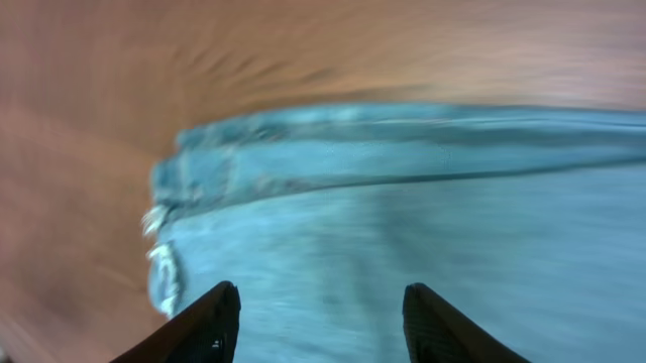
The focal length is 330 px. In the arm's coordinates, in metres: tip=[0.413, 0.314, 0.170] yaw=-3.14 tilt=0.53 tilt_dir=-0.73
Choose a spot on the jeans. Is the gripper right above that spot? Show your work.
Jeans: pixel (330, 203)
Spot straight below the gripper: (405, 214)
Gap right in the picture ~ -0.054 m
Gap up in the picture ~ 0.005 m
Picture right, in the arm's axes = (cos(yaw), sin(yaw)) = (cos(-3.14), sin(-3.14)) = (-1.000, -0.002)
Picture up, in the arm's axes = (-sin(yaw), cos(yaw)) = (0.002, -1.000)
Move = gap right * picture right + gap up * picture up = -0.054 * (-1.000, -0.002) + 0.005 * (0.002, -1.000) = (0.054, -0.005) m
New position = tip + move = (0.413, 0.314) + (0.054, -0.005) = (0.467, 0.309) m
Length of the move = sqrt(0.054**2 + (-0.005)**2) = 0.054 m
Lined up (within 0.02 m)? 0.054 >= 0.02, so no
